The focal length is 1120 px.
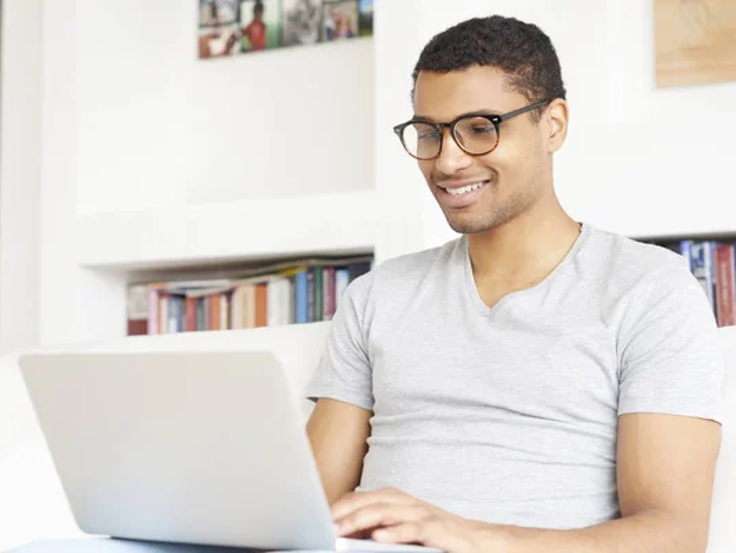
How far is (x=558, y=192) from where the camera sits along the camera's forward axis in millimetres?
2459

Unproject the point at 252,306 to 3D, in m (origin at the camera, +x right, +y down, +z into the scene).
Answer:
(-0.30, 0.08, 2.88)

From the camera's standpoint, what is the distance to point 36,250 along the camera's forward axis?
3.24m

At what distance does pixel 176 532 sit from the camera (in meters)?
1.23

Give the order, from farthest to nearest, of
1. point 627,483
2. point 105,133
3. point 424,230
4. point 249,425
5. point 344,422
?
1. point 105,133
2. point 424,230
3. point 344,422
4. point 627,483
5. point 249,425

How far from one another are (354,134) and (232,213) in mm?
418

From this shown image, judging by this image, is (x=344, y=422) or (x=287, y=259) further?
(x=287, y=259)

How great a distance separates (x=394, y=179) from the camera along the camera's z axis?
2.57 meters

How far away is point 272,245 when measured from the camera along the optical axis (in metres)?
2.73

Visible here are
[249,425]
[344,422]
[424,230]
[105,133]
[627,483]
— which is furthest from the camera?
[105,133]

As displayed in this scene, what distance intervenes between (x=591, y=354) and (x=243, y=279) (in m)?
1.57

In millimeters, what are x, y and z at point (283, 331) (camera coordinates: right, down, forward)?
(-141, 91, 1878)

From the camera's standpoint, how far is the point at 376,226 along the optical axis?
2598 millimetres

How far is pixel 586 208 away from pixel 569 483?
3.63ft

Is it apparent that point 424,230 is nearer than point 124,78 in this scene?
Yes

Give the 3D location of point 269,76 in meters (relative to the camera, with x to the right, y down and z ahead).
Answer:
(-0.27, -0.55, 3.10)

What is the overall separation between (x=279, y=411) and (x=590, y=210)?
151cm

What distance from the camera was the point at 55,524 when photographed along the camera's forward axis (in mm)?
1829

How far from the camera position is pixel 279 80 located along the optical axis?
3.08 m

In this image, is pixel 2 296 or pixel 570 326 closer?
pixel 570 326

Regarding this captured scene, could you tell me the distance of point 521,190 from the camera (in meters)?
1.62

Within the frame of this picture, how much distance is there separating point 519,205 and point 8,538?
0.97 meters

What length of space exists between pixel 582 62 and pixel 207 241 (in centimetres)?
101
